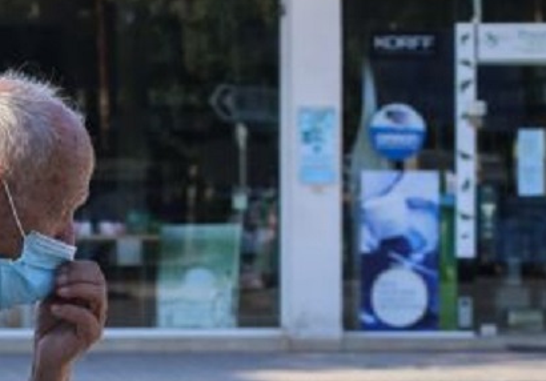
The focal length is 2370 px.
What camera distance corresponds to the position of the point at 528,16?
24489 mm

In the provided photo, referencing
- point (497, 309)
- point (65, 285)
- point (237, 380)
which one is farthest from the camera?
point (497, 309)

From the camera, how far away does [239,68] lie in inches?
947

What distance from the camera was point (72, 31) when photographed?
23.7 meters

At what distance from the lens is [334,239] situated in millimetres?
24051

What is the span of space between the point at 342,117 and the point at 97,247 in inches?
111

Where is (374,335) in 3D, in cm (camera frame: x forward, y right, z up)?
(2420, 104, -147)

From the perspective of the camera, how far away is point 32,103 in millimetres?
3596

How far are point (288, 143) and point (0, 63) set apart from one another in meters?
3.01

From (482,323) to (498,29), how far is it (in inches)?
119

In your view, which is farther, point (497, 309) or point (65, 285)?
point (497, 309)

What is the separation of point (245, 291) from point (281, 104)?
1930 mm

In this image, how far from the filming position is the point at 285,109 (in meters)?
24.0

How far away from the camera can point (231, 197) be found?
24141 millimetres

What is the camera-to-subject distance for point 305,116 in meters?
23.9

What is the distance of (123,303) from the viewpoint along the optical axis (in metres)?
23.9

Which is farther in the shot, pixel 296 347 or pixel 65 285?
pixel 296 347

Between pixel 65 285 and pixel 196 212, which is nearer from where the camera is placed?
pixel 65 285

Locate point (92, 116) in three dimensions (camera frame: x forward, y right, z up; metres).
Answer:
(23.74, -1.80, 0.74)

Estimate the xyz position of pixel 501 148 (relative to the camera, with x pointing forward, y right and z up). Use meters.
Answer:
(24.60, 2.36, 0.43)

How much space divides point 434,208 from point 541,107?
1547mm

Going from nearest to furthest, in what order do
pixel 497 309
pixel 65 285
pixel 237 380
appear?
pixel 65 285 → pixel 237 380 → pixel 497 309

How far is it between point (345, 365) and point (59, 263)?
61.9 feet
